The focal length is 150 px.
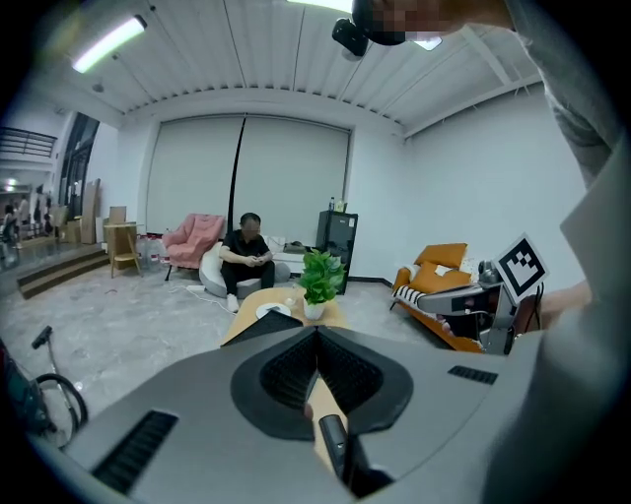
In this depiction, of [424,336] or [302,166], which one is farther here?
[302,166]

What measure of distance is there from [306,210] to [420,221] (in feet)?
5.91

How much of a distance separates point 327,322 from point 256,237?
4.020ft

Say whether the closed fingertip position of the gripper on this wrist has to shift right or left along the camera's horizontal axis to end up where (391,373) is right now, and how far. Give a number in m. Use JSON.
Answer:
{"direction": "right", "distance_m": 0.031}

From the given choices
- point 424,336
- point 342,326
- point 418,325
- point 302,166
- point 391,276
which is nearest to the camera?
point 342,326

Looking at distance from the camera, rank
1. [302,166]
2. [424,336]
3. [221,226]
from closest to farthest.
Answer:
[424,336] → [221,226] → [302,166]

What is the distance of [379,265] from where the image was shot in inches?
98.70

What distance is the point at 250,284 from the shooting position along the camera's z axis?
1451 mm

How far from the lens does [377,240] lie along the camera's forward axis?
2395 mm

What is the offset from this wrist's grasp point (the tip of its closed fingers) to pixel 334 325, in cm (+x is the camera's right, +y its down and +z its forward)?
(8.1, 26.3, 52.0)

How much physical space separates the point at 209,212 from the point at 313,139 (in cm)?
201.7

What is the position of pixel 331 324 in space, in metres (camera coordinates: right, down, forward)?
(0.076, 0.312, 0.632)

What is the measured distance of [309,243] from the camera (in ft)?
7.85

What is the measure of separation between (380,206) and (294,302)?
7.188ft

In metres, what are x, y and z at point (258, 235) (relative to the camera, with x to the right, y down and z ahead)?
(-0.605, -0.208, 1.557)

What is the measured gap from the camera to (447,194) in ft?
5.02

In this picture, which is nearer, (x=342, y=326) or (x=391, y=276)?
(x=342, y=326)

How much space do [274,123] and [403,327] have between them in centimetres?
331.5

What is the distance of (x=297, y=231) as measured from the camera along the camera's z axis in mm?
2322

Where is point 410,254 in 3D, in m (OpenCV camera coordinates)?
(1.558, -0.007, 2.190)

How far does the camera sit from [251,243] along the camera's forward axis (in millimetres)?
1482

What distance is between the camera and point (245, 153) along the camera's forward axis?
1.94 meters

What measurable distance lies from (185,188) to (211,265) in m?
1.54

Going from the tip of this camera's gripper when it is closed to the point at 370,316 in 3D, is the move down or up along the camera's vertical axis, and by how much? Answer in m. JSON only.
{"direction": "down", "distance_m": 0.619}

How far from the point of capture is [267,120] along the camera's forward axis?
1867 millimetres

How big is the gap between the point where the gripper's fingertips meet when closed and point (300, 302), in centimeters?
71.0

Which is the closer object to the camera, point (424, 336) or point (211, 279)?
point (424, 336)
